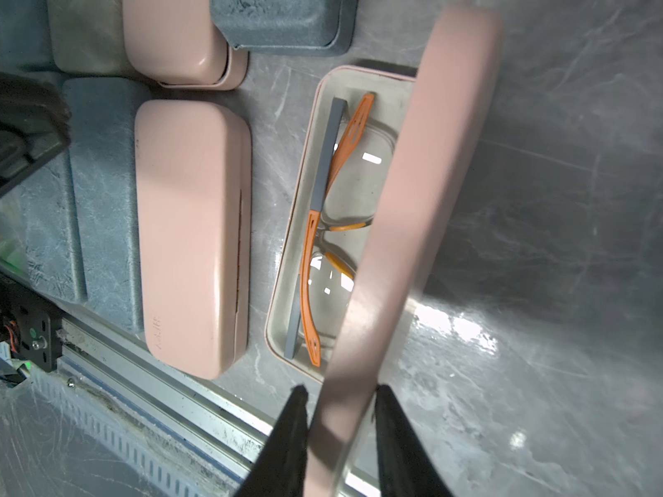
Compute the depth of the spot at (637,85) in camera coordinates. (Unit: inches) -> 4.3in, roughly.
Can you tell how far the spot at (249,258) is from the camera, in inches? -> Its depth is about 7.5in.
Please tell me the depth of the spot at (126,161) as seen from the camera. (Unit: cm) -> It's about 17.5cm away.
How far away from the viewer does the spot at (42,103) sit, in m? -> Maybe 0.113m.
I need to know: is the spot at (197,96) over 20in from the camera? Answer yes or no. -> No.
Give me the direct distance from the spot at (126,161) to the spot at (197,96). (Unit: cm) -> Straight line: 6.0cm.
